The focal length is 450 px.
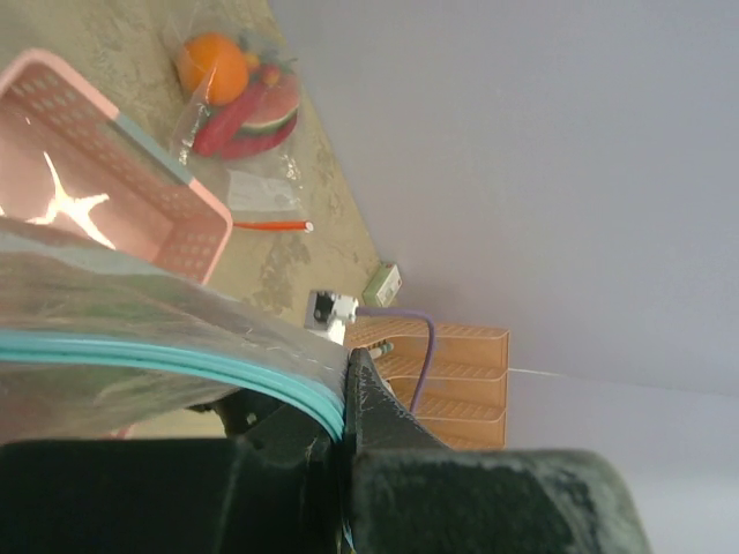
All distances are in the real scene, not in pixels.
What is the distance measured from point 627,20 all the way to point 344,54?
37.4 centimetres

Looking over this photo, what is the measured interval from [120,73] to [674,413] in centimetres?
111.6

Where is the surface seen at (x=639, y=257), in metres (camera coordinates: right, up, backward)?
(0.443, 0.039, -0.747)

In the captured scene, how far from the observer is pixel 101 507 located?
0.098ft

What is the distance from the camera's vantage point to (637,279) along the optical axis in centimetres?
78.3

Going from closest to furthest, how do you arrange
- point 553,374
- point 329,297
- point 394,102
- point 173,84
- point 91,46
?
point 329,297 < point 91,46 < point 173,84 < point 394,102 < point 553,374

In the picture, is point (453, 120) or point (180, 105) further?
point (453, 120)

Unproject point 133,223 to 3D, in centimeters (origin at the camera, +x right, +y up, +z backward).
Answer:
(-25.9, 6.2, -47.7)

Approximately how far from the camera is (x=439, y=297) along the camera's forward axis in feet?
3.33

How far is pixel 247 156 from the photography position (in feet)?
1.92

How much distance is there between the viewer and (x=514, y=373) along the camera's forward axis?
1.11 metres

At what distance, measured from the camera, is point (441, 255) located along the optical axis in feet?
3.00

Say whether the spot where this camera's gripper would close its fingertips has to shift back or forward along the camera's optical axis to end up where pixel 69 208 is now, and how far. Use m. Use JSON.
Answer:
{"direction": "forward", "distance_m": 0.273}

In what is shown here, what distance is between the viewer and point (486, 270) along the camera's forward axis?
2.955 ft

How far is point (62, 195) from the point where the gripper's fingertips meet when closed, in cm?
40.3

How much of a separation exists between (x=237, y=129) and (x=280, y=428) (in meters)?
0.54

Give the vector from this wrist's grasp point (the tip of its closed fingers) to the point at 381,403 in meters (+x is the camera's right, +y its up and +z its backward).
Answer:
(0.010, -0.001, 0.053)

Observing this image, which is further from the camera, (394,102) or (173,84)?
(394,102)

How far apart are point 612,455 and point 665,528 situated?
147 mm

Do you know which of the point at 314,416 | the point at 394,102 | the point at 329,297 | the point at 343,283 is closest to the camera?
the point at 314,416

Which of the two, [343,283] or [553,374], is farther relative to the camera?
[553,374]

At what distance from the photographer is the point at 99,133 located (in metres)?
0.39

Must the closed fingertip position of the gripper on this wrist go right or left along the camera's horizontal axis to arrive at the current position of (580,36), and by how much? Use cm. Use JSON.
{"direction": "right", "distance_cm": 25.9}

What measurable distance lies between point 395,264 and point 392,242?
6.1 cm

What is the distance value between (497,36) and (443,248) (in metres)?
0.41

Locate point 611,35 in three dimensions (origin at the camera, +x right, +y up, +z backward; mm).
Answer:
(282, 294, -530)

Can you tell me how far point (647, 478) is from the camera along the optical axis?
85.5 cm
